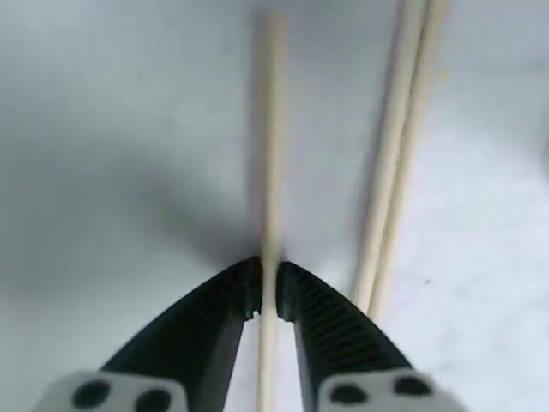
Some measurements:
Query: How far do you reckon the spot at pixel (401, 124) is from the single chopstick at (272, 128) (cm)? Leave out the unit.
Result: 4.0
Query: Depth to the single chopstick at (272, 128), please. Report lengths in cm. Leave out the unit.
Result: 12.0
Query: Give me the depth of the spot at pixel (300, 204). Report lengths in cm. Leave out the unit.
Result: 12.8
Query: At what distance from the camera does the spot at pixel (490, 234) appear (cm)? Leave out the unit.
Result: 13.2
Query: What is the Euclidean distance between the spot at pixel (300, 204) and the spot at pixel (533, 112) (cm)? Leave out the unit.
Result: 7.8
Query: Is the spot at pixel (533, 112) less than 30 centimeters away from where the picture was taken? Write 1 for yes and 0 for no.
Result: 1
Query: Please verify whether the lens is less than 23 centimeters from the spot at pixel (172, 177). Write 1 for yes and 0 for no.
Result: 1
Query: Please tell me the depth of the spot at pixel (176, 26) as seen from the camera. Report lengths in cm. Leave out the unit.
Result: 10.9
